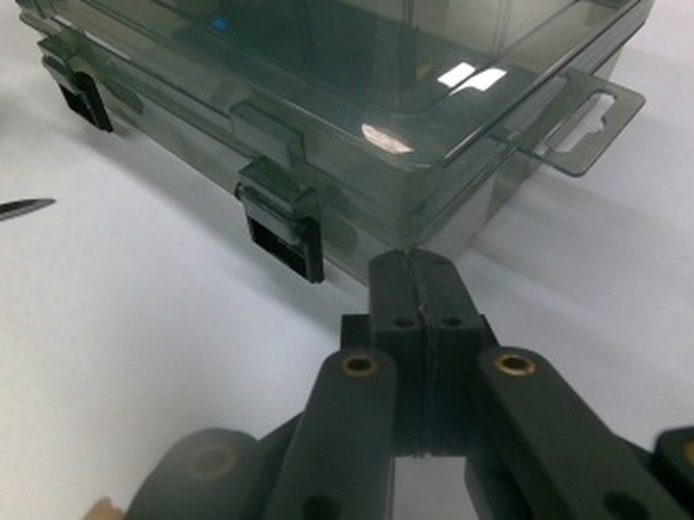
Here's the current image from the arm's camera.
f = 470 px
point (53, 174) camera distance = 7.4 in
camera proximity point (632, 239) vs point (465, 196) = point (465, 196)
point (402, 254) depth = 3.7 in
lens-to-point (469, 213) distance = 4.3 in
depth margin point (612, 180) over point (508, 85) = 2.7 in
